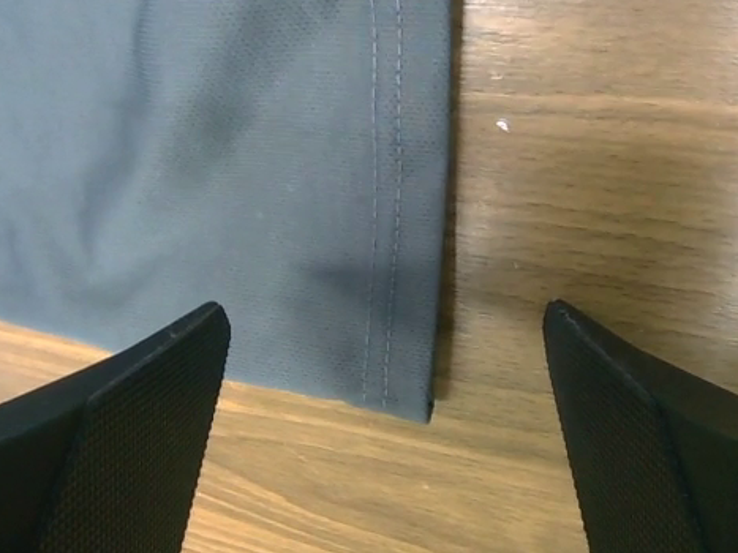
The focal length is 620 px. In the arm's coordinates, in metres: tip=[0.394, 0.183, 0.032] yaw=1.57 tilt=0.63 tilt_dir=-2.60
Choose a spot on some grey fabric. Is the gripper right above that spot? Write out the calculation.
Grey fabric: pixel (173, 60)
Where the gripper would land: (402, 292)
Error right in the image: about -0.061 m
Error up in the image: about 0.058 m
Image right, in the arm's axes = (cos(yaw), sin(yaw)) = (cos(1.57), sin(1.57)) = (0.001, 1.000)
Image up, in the arm's axes = (-sin(yaw), cos(yaw)) = (-1.000, 0.001)
Move = error right * image right + error up * image up = -0.061 * (0.001, 1.000) + 0.058 * (-1.000, 0.001) = (-0.058, -0.061) m
Target = tip + move = (0.394, 0.183) + (-0.058, -0.061) = (0.336, 0.122) m
Length of the move = sqrt((-0.058)^2 + (-0.061)^2) = 0.084 m
Lined up (within 0.02 m)? 0.084 >= 0.02, so no
